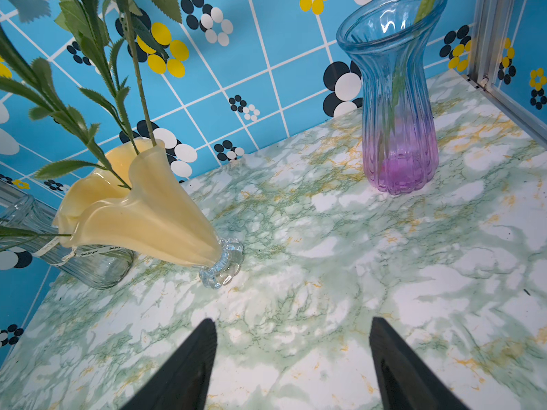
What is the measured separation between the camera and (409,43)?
208 mm

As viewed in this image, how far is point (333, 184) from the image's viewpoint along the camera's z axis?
0.418 m

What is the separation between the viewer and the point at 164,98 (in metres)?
0.511

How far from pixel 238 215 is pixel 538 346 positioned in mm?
437

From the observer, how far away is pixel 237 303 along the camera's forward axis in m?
0.367

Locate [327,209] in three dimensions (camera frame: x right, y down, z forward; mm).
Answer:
(95, 6, 393)

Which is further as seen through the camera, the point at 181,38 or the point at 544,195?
the point at 181,38

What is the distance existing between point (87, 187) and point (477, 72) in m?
0.700

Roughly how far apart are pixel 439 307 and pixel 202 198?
500mm

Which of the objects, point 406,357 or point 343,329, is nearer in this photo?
point 406,357

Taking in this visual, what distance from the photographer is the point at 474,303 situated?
0.237 meters

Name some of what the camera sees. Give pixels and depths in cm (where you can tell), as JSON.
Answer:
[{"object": "blue-and-purple vase", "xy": [401, 141], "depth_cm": 29.5}, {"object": "narrow white paper strip", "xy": [47, 247]}, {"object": "marble-pattern tabletop", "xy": [337, 248], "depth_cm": 34.5}, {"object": "yellow vase", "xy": [145, 219], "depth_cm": 26.9}]

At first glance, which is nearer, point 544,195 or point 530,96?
point 544,195

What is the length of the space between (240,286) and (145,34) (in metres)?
0.455

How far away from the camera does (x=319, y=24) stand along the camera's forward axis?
412mm

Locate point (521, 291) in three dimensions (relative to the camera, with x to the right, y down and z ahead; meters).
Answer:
(0.258, 0.085, 0.224)

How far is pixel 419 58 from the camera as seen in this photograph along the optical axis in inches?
8.93

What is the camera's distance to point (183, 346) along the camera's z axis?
0.075m
